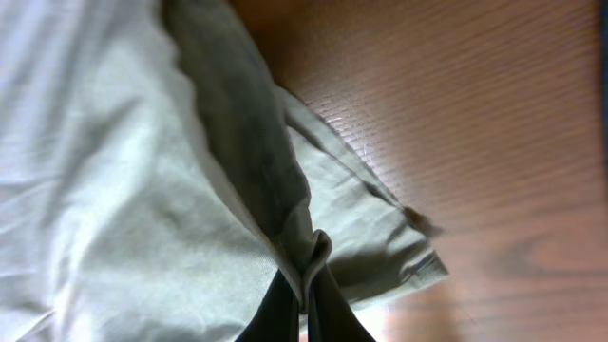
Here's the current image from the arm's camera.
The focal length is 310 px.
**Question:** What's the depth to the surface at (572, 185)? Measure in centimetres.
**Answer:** I'd estimate 18.1 cm.

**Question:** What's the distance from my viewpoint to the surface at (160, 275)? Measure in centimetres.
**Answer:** 23.2 cm, roughly.

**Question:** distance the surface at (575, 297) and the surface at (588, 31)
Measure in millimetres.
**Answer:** About 183 mm, straight-line.

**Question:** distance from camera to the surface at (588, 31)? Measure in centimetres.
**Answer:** Depth: 14.6 cm.

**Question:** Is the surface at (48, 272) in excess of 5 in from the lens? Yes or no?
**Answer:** Yes

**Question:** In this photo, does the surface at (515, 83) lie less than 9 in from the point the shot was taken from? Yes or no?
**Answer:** Yes

